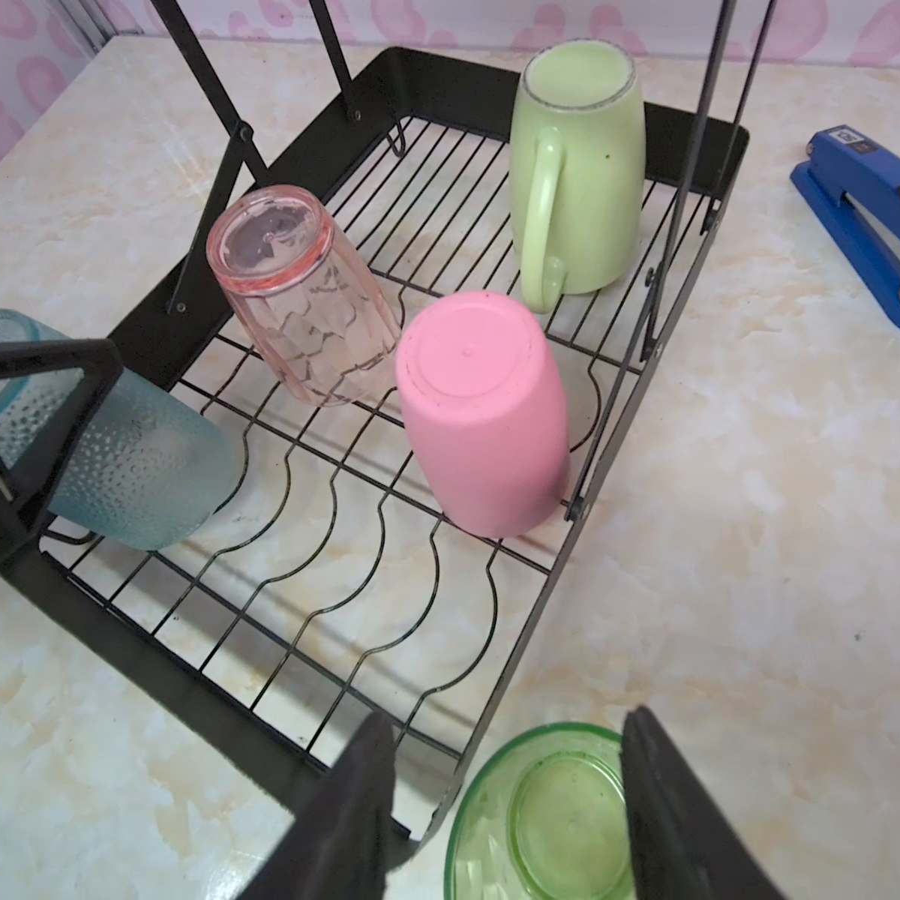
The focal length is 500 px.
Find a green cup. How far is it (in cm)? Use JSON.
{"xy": [578, 117], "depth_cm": 24.2}
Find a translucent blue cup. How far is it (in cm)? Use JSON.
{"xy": [153, 470], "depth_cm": 25.8}
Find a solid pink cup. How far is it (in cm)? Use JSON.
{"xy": [478, 379], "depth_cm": 18.5}
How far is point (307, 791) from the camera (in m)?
0.21
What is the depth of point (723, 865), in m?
0.06
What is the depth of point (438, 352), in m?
0.19
